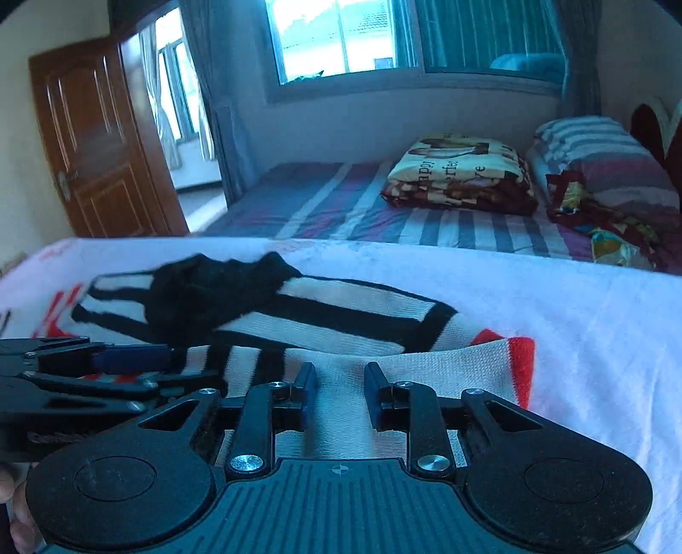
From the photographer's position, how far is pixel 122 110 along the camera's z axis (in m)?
1.550

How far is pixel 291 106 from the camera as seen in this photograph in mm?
1463

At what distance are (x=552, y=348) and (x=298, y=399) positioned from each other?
140mm

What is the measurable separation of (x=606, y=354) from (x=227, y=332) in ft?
0.778

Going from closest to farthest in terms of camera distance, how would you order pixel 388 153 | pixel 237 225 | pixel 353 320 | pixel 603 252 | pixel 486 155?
pixel 353 320
pixel 603 252
pixel 486 155
pixel 237 225
pixel 388 153

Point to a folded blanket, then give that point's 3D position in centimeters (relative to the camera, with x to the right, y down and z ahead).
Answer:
(460, 174), at (36.1, -36.6, 86.3)

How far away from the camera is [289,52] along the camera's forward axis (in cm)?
139.8

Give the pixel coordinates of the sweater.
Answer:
(341, 315)

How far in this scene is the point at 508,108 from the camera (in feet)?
3.789

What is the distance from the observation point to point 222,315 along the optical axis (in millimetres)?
213

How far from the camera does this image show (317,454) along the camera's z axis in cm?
11.0

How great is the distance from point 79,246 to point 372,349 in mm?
598

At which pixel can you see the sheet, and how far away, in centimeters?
(575, 323), 15.6 centimeters

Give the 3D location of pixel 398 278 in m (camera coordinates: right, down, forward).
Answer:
(0.038, -0.012, 0.212)

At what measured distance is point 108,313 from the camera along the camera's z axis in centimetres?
24.2

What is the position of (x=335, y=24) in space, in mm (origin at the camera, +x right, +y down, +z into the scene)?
(-35, -1469, 1250)

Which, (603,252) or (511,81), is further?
(511,81)

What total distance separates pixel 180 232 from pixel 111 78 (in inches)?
55.08

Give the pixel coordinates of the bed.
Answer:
(341,204)

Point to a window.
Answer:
(341, 38)

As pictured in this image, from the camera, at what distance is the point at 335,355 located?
0.520 feet

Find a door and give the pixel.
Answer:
(89, 136)

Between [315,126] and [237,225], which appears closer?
[237,225]
